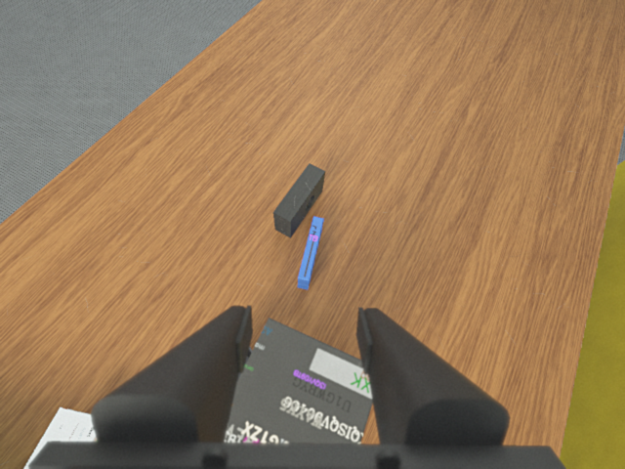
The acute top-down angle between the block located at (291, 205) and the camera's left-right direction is 60°.
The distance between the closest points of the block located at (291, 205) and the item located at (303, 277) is 1.5 cm.
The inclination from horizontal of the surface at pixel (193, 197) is 0°.
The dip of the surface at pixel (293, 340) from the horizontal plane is 0°.
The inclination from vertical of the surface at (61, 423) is 79°.
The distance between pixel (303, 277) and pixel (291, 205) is 7.4 cm.
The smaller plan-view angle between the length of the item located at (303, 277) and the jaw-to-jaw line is 78°.
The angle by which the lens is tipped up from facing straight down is 26°.
